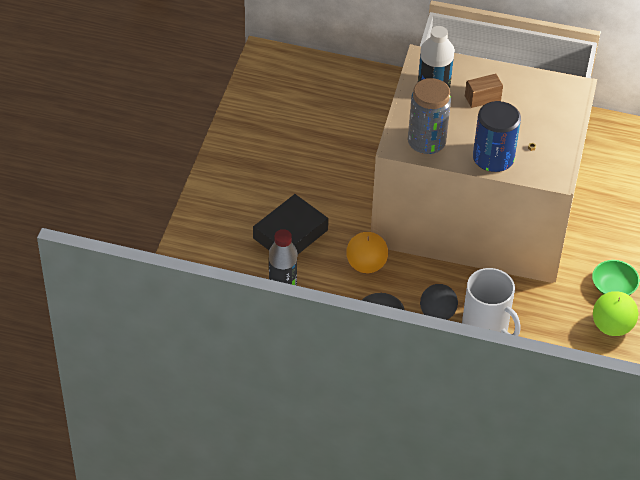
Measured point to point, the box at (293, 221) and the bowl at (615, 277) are 0.61 m apart.
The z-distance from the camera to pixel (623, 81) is 3.47 m.
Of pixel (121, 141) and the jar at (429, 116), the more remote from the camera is pixel (121, 141).
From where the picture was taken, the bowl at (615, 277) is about 3.24 m away.
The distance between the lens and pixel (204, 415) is 2.83 m.
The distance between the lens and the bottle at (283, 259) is 3.11 m.
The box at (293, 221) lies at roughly 3.27 m from the camera.
